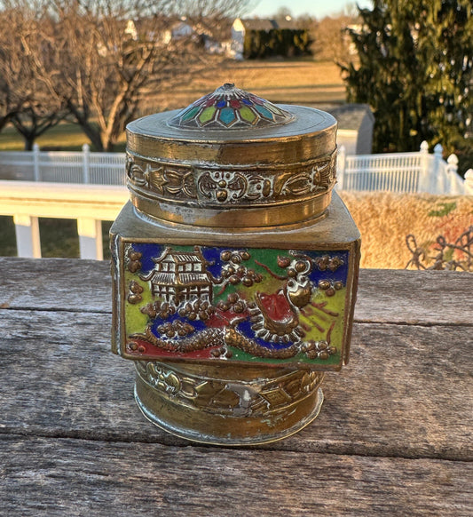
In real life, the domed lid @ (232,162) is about 6.2 centimetres long.
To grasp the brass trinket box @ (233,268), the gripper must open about 7.4 centimetres.
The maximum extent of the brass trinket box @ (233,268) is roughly 10.8 centimetres.
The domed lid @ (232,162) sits 25.2 centimetres from the camera.
